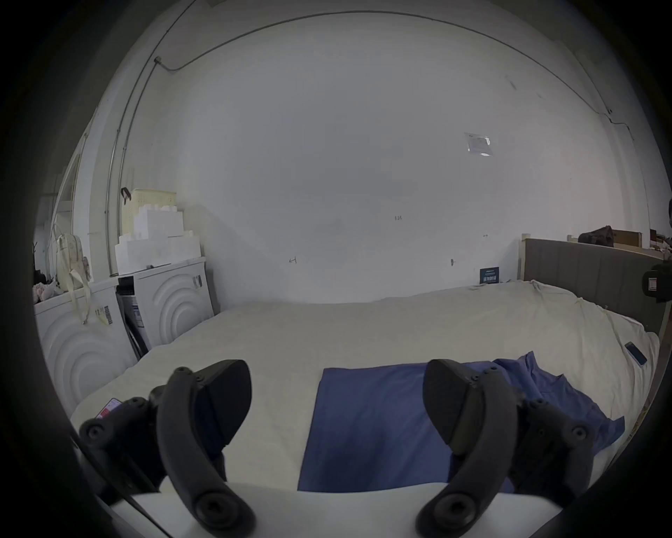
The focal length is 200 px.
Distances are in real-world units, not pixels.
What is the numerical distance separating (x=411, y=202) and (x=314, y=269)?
696mm

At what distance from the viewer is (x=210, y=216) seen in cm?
118.4

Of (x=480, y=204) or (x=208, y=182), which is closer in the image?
(x=480, y=204)

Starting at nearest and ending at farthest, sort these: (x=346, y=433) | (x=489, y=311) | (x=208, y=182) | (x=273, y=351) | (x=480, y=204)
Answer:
(x=346, y=433) → (x=273, y=351) → (x=489, y=311) → (x=480, y=204) → (x=208, y=182)

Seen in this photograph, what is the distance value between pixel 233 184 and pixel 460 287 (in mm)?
1631

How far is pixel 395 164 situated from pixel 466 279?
843mm

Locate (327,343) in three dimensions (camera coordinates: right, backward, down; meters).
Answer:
(-0.033, -0.669, 0.260)

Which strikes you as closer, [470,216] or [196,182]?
[470,216]

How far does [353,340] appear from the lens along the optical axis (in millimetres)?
677

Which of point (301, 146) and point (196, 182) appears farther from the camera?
point (196, 182)

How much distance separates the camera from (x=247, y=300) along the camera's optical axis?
125.4cm

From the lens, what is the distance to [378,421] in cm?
31.9

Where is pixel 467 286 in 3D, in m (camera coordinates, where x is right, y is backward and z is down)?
(0.850, -1.110, 0.108)

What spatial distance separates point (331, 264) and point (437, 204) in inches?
29.11

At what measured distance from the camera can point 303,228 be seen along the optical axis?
1144 millimetres

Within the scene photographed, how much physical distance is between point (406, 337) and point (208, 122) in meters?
1.931

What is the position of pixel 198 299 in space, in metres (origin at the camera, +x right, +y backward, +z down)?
(-0.847, -1.021, 0.186)

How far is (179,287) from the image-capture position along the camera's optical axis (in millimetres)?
866

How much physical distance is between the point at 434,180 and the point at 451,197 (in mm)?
145

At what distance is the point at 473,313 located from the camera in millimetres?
715

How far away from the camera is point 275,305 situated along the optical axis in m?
1.144

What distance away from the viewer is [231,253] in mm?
1211

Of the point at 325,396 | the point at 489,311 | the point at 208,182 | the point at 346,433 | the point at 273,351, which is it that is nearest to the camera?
the point at 346,433
